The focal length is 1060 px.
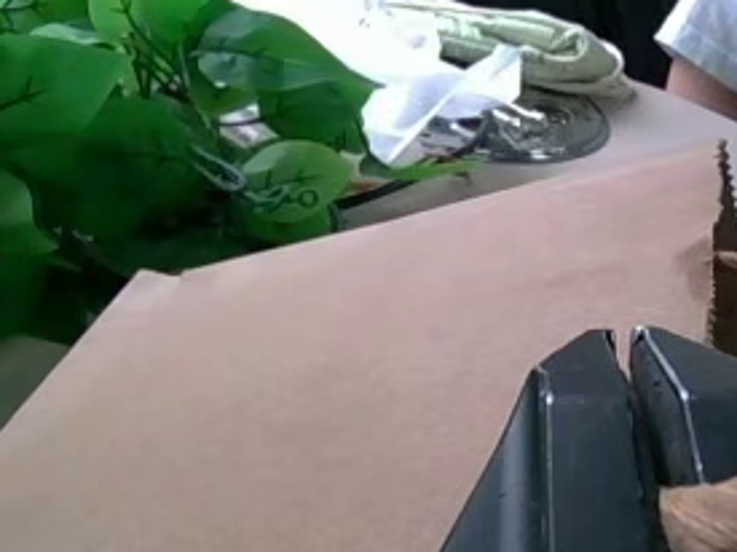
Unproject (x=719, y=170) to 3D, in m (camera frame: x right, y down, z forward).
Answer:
(0.059, -0.018, 0.171)

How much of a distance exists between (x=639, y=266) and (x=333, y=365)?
5.9 centimetres

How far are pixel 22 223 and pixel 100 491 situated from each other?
18.2 cm

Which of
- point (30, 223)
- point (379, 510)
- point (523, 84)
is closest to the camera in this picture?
point (379, 510)

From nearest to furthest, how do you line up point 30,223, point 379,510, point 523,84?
point 379,510, point 30,223, point 523,84

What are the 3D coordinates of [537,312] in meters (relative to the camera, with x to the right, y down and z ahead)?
(0.027, 0.006, 0.163)

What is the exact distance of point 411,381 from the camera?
6.69 inches

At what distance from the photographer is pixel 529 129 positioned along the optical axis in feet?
2.112

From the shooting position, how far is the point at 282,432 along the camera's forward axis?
0.177 metres

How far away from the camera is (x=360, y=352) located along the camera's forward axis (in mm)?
186

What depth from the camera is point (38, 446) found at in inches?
7.84

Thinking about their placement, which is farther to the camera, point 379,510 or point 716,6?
point 716,6

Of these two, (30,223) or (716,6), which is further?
(716,6)

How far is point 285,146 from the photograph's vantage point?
41.4cm

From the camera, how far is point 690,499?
62 mm

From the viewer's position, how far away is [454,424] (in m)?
0.155

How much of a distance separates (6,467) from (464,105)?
1.346ft

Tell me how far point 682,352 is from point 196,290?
0.166 metres

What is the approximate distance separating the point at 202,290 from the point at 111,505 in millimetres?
69

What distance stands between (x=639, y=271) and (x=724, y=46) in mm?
744

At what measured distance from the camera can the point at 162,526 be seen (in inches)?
6.66

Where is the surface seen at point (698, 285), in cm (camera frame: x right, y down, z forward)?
(4.5, 0.1, 13.8)
